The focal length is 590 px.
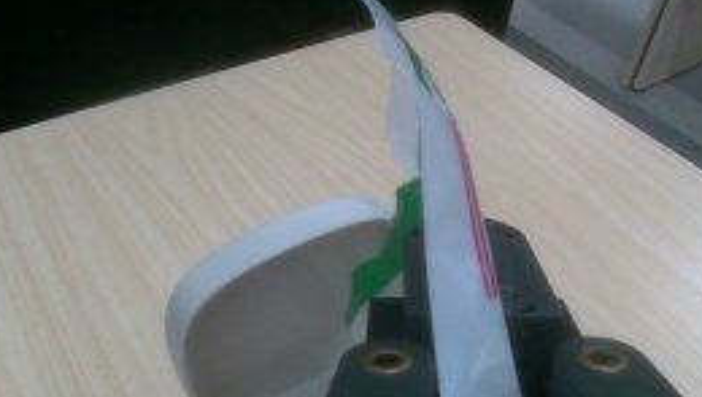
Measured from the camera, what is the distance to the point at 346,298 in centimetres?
17.7

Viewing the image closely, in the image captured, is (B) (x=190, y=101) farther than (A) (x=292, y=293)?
Yes

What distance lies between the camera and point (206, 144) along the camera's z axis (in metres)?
0.459

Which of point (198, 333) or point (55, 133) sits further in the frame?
point (55, 133)

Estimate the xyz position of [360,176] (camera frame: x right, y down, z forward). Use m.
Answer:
(0.008, -0.016, 0.437)

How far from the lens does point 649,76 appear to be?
1.717 metres

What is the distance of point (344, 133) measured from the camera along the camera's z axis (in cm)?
47.4

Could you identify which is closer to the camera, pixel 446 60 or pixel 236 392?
pixel 236 392

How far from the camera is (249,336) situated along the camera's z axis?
0.519 ft

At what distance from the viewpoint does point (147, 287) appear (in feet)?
1.185

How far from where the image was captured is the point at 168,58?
0.847 metres

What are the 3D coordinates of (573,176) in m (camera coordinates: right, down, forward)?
(0.176, -0.017, 0.450)

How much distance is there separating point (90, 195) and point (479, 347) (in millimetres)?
391

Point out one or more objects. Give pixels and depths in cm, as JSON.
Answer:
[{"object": "lid", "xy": [263, 317], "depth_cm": 15.7}, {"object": "bag", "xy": [446, 236], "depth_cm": 9.1}]

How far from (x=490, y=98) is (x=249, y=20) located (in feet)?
1.633

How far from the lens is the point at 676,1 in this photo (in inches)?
60.87

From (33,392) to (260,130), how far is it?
0.242m

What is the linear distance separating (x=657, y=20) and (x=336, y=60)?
1393 millimetres
